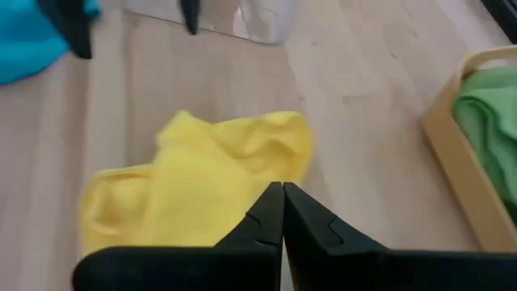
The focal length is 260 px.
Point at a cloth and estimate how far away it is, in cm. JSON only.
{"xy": [174, 201], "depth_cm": 19.4}
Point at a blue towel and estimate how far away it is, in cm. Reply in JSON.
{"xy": [33, 44], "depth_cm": 28.6}
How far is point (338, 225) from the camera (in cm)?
6.9
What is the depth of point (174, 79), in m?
0.297
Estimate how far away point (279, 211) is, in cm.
7.7
